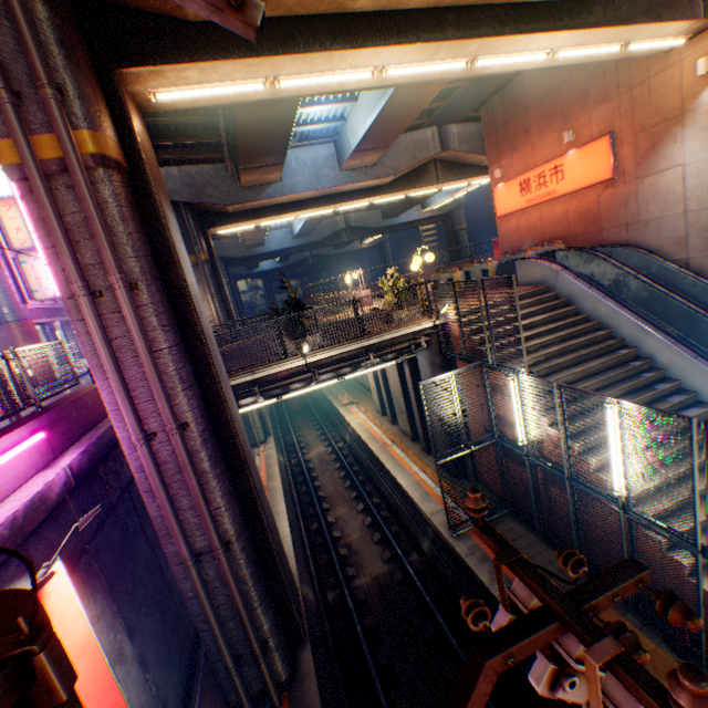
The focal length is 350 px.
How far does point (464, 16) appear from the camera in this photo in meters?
7.63

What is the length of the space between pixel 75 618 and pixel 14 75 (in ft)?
24.1

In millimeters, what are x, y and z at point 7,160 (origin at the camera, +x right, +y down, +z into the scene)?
(-5040, -2805, 5145)

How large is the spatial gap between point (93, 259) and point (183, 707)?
920cm

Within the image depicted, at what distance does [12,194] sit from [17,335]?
9600 millimetres

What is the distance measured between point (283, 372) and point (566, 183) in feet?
47.5

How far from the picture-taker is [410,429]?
16703mm

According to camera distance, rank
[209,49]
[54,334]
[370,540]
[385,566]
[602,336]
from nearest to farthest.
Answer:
1. [209,49]
2. [602,336]
3. [385,566]
4. [370,540]
5. [54,334]

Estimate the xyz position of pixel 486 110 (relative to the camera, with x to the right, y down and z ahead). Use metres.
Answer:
(6.91, -12.76, 18.52)

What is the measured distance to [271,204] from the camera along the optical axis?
19.7 metres

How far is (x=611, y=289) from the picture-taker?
1238cm

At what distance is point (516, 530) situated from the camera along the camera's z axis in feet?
33.8

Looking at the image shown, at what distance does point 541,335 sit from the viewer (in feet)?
35.7

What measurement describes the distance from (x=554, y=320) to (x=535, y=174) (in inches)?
362

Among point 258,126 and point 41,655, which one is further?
point 258,126

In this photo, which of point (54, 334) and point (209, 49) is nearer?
point (209, 49)

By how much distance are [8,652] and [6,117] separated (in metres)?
6.74

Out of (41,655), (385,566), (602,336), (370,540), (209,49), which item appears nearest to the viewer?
(41,655)

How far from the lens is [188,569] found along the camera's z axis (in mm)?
6445

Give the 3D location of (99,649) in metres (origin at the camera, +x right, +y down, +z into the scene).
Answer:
(-3.27, 3.79, 4.54)

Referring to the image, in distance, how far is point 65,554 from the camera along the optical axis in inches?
212

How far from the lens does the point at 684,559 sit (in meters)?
6.06

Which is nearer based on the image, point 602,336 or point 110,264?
point 110,264
